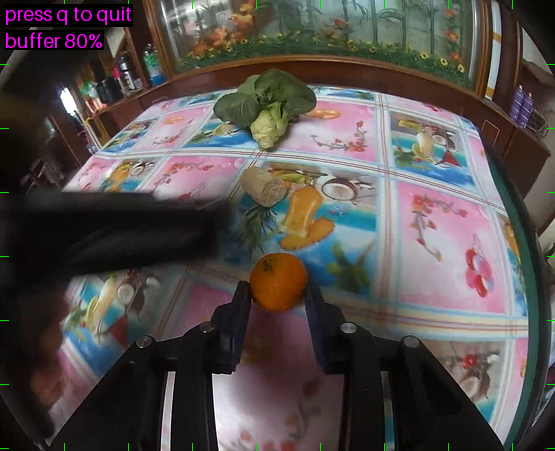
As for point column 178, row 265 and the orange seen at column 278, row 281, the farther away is point column 178, row 265.
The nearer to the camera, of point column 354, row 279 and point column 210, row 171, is point column 354, row 279.
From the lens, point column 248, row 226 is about 17.2 cm away.
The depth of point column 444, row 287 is 11.8 cm.
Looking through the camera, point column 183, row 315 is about 13.3 cm away.
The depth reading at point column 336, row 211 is 17.2 cm.
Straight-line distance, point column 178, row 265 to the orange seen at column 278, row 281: 9.4 cm.
